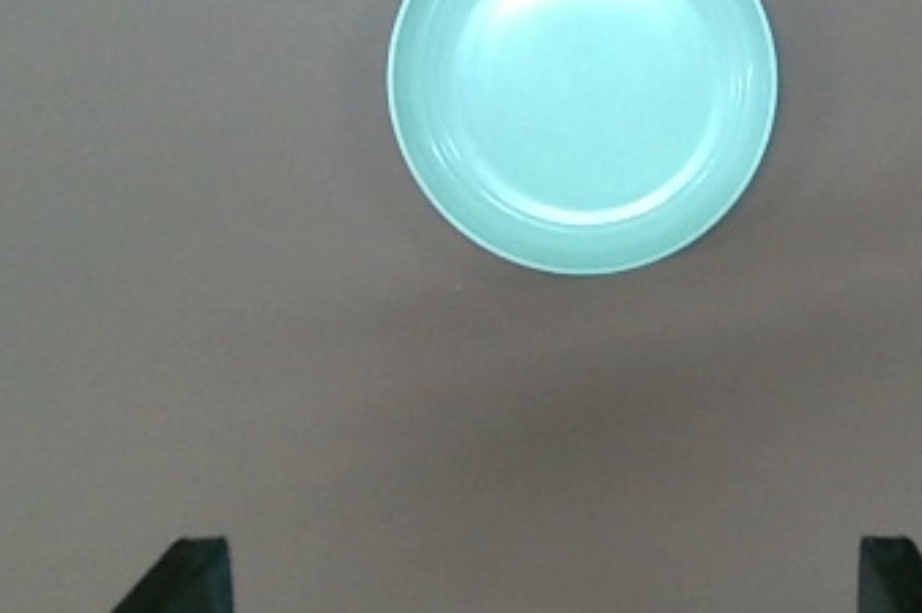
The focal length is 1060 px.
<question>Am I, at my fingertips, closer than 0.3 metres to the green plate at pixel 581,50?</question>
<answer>No.</answer>
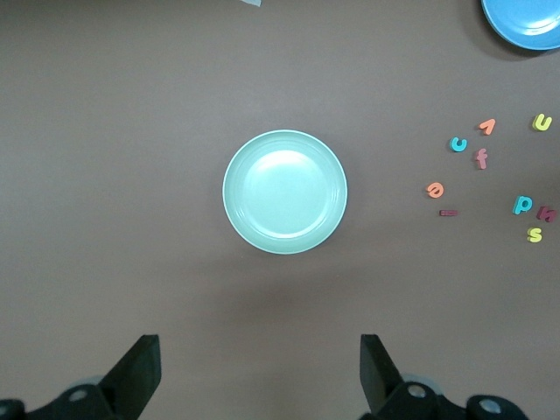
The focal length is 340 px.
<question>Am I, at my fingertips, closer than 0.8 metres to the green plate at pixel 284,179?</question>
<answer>Yes.</answer>
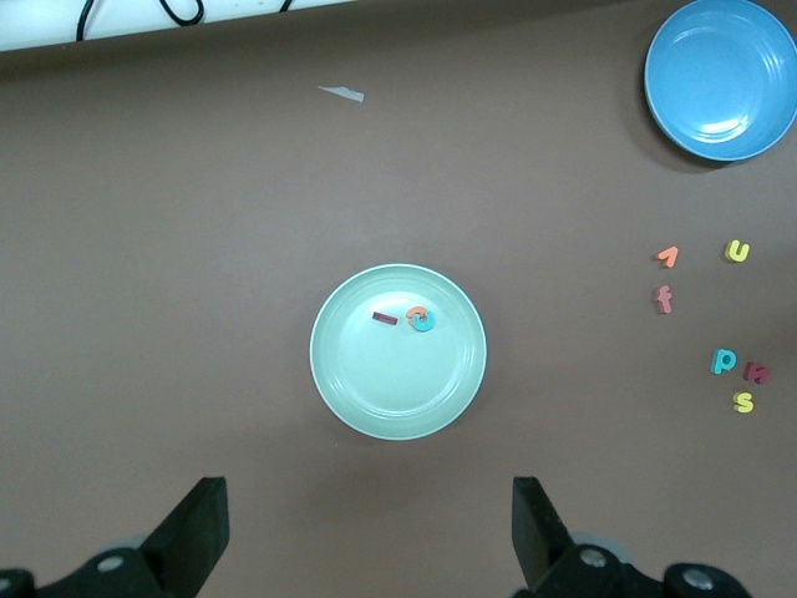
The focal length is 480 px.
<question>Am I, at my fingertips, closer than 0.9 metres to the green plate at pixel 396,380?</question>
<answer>Yes.</answer>
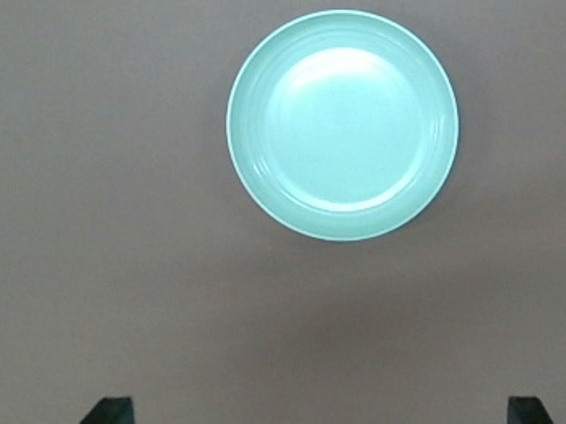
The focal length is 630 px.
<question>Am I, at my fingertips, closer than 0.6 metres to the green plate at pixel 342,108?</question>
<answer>Yes.</answer>
